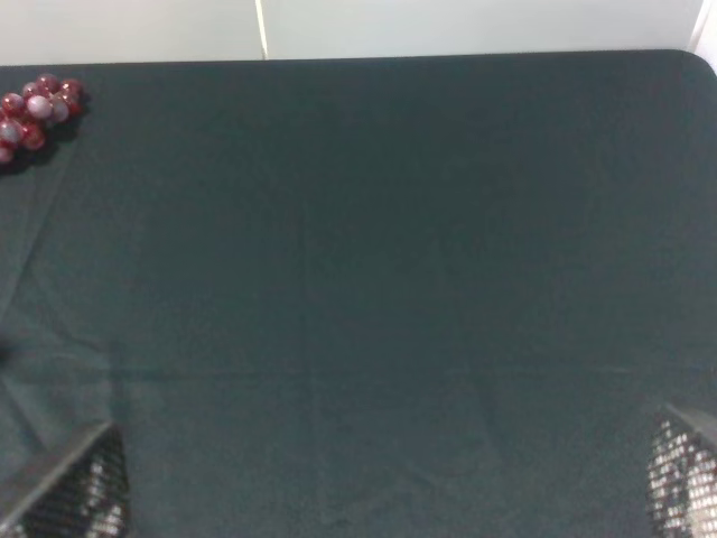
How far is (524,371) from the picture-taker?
432mm

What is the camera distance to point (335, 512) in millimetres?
373

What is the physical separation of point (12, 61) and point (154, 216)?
282 millimetres

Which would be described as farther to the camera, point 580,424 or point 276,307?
point 276,307

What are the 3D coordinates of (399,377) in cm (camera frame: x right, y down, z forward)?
(2.4, 6.7, 42.8)

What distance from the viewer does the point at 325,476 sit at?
38.6 centimetres

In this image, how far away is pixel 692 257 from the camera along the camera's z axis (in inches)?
19.66

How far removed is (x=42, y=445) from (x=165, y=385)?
0.074 metres

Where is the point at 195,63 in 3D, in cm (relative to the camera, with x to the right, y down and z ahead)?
(-15.7, -19.7, 65.6)

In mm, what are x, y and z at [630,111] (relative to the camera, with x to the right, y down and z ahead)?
(241, -142, 615)

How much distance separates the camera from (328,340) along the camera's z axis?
1.460 ft

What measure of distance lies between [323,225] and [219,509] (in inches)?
8.71

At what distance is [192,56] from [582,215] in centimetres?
39.9

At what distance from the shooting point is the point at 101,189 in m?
0.535

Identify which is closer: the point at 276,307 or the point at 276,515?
the point at 276,515

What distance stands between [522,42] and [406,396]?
414 millimetres

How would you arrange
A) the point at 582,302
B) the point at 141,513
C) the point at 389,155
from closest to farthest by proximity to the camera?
the point at 141,513 < the point at 582,302 < the point at 389,155

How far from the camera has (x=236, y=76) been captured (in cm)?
64.2

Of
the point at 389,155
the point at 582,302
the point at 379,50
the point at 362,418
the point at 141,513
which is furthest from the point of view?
the point at 379,50

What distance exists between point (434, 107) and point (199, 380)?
1.093 feet

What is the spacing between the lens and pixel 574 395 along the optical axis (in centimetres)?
42.2

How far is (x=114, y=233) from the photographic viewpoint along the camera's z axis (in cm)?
50.5

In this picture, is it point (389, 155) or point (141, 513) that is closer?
point (141, 513)
